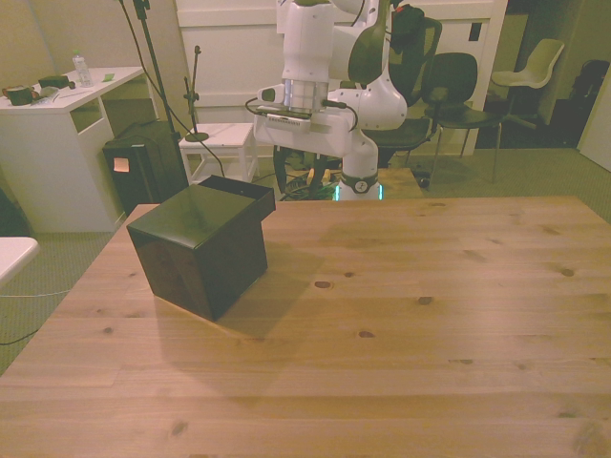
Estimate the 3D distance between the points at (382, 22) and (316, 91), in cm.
20.4
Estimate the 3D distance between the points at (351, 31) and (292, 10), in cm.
12.4
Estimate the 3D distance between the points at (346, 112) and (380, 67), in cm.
11.7
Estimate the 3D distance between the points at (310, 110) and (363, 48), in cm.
14.7
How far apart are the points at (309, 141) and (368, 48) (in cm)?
19.2
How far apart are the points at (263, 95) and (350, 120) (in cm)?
17.0
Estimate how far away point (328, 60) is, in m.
0.65
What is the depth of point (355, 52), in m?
0.67
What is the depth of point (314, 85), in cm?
64.6
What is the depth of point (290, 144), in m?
0.72
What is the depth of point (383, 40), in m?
0.68
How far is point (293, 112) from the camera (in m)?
0.68
